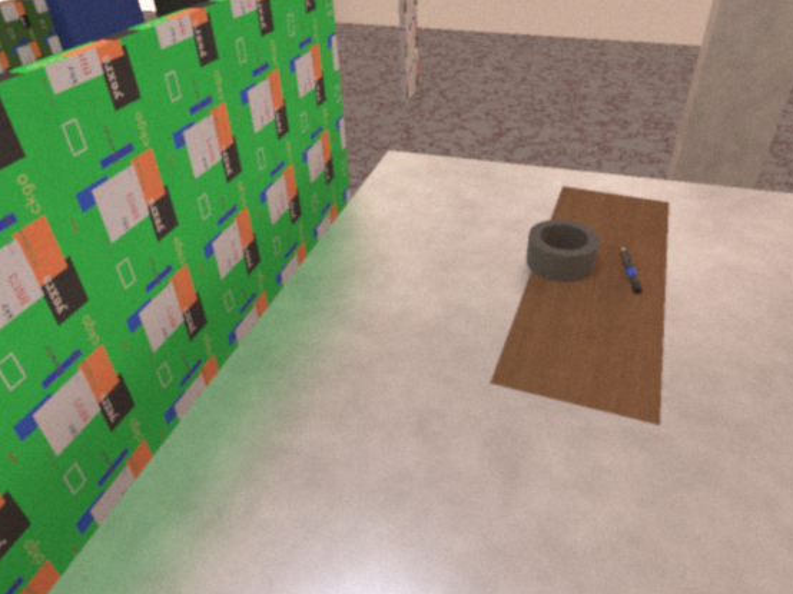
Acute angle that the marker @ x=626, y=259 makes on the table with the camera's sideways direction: 83 deg
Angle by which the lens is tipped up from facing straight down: 53 deg
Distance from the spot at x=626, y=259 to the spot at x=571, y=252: 11.0 cm
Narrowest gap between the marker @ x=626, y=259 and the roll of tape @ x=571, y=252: 4.4 cm
